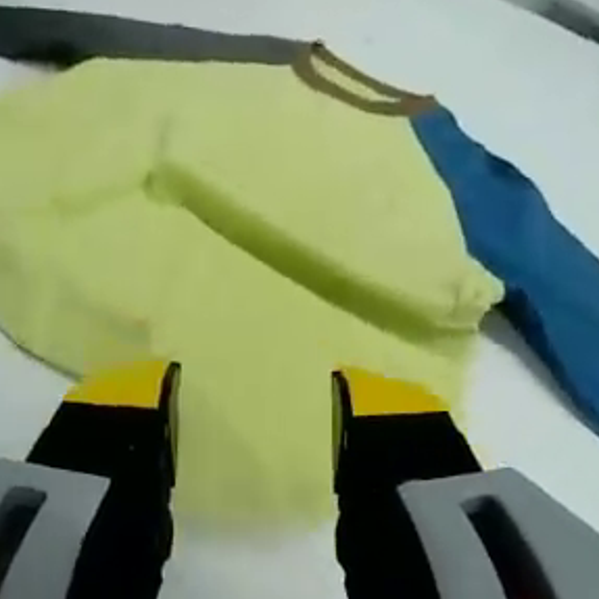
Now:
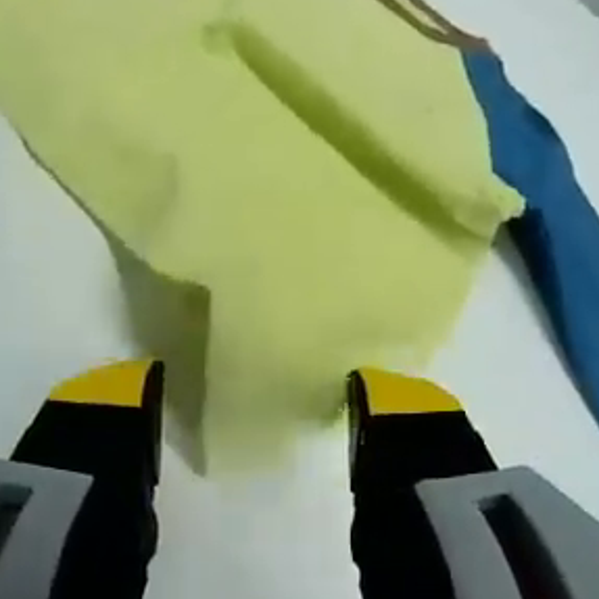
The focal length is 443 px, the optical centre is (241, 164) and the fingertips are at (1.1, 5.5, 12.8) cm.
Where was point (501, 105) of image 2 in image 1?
[463, 166]
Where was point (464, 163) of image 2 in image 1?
[436, 257]
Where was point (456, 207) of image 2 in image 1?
[434, 315]
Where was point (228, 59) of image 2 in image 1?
[175, 209]
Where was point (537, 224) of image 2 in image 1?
[522, 304]
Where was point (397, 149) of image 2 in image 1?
[365, 270]
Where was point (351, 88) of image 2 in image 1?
[305, 211]
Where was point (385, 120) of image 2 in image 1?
[346, 237]
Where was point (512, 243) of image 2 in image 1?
[500, 316]
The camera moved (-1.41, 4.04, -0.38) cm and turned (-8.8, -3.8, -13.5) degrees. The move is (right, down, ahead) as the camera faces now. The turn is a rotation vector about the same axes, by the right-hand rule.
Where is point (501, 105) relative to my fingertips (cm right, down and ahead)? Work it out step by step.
In image 1: (463, 166)
Lens distortion: too large to triangulate
Estimated depth ≈ 28.6 cm
Right of the camera ≈ 19.3 cm
Down from the camera ≈ -4.4 cm
Offset = (right, down, depth) − fingertips = (19.3, -4.4, 28.6) − (1.1, 5.5, 12.8) = (18.2, -9.9, 15.8) cm
Between the fingers? no
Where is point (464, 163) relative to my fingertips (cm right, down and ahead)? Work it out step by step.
In image 1: (436, 257)
Lens distortion: too large to triangulate
Estimated depth ≈ 23.2 cm
Right of the camera ≈ 12.8 cm
Down from the camera ≈ -0.1 cm
Offset = (right, down, depth) − fingertips = (12.8, -0.1, 23.2) − (1.1, 5.5, 12.8) = (11.7, -5.6, 10.4) cm
Between the fingers? no
